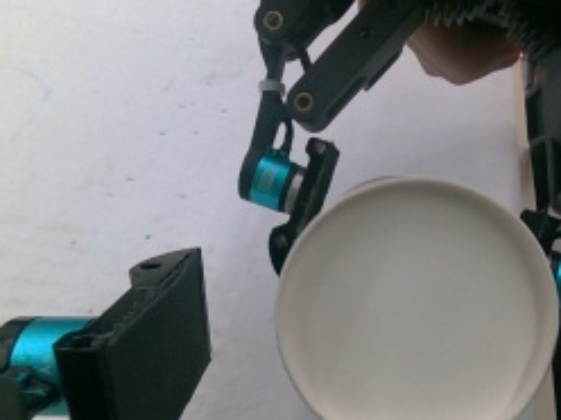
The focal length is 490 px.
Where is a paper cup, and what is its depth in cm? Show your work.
Location: (417, 310)
Endpoints: (277, 317), (557, 317)
Size in pixels = 557 - 277 = 280 px
Actual size ≈ 5.6 cm
Distance = focal length * actual size / size in pixels = 490 * 5.6 / 280 = 9.8 cm
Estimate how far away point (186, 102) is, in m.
0.32
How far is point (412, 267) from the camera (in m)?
0.10
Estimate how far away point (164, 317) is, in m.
0.09
